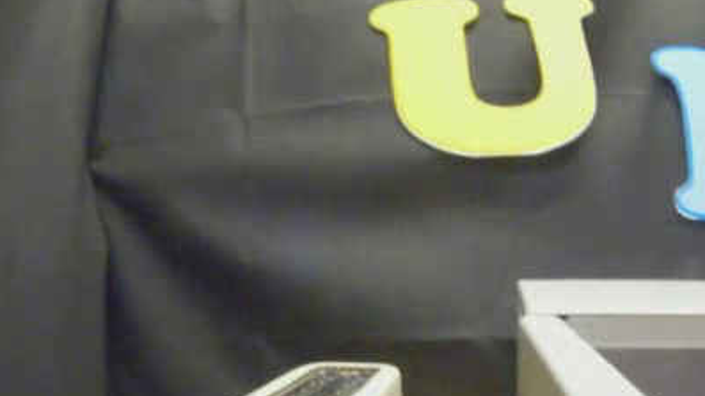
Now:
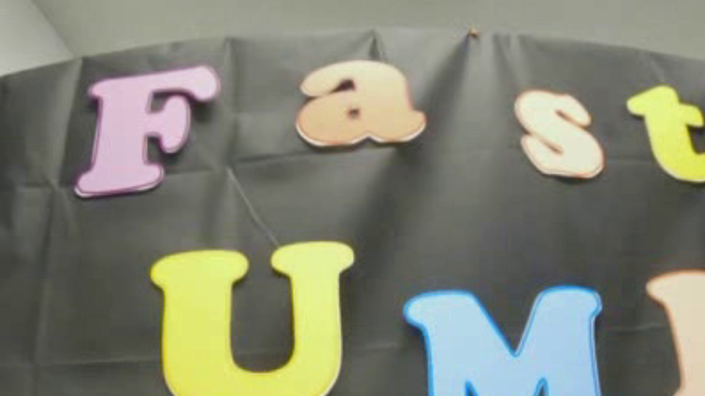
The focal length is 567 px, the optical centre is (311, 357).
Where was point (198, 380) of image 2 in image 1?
[436, 116]
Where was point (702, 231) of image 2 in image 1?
out of view
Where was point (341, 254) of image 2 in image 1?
[580, 2]
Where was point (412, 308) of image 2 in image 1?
[660, 58]
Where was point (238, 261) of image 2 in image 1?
[467, 6]
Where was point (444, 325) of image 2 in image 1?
[695, 79]
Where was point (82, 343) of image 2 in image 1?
[301, 94]
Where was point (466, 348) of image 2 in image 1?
out of view
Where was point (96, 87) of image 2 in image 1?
out of view
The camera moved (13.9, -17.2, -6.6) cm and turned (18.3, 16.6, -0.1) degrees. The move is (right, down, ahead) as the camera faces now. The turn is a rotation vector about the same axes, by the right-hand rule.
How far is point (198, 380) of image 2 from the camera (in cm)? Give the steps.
Match in image 1: (436, 116)
Lens distortion: too large to triangulate
Estimated depth ≈ 92.8 cm
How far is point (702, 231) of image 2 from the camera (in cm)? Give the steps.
Match in image 1: out of view, so can't triangulate
Estimated depth ≈ 98.0 cm
